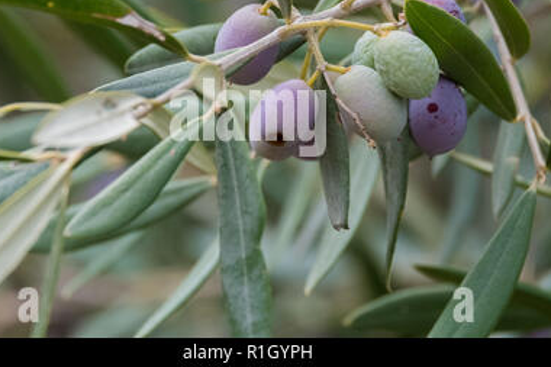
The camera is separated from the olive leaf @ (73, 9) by 29.5 centimeters.
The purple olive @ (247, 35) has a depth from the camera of 30.9 centimeters.
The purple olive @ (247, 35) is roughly 1.5 centimeters across.
